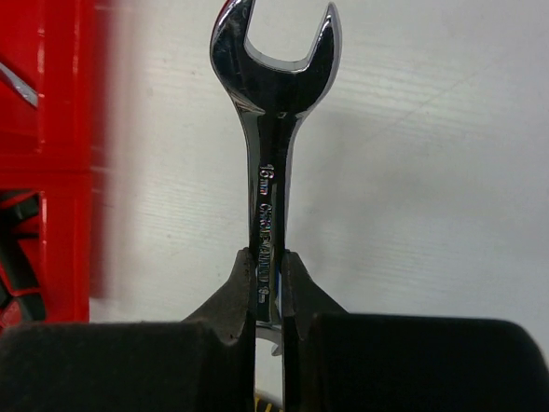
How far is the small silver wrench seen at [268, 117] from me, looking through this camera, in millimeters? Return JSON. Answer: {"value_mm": 103}
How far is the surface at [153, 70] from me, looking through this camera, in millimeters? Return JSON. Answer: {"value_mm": 238}
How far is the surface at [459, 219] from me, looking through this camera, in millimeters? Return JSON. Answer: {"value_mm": 212}
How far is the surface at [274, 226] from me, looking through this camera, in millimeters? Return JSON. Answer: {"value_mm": 122}
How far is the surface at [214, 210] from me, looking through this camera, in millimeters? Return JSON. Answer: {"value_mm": 247}
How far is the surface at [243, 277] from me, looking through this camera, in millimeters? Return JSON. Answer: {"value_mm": 110}
